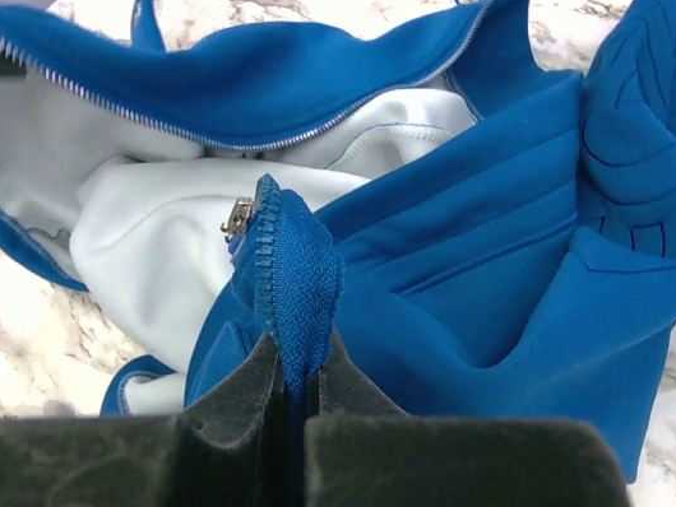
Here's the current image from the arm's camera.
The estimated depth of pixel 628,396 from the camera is 0.235 meters.
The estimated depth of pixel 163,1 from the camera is 0.532 meters.
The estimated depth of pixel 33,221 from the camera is 0.314 meters.
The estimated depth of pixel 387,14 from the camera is 0.451 meters.
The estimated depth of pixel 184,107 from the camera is 0.250 meters.
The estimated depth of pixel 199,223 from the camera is 0.281 meters.
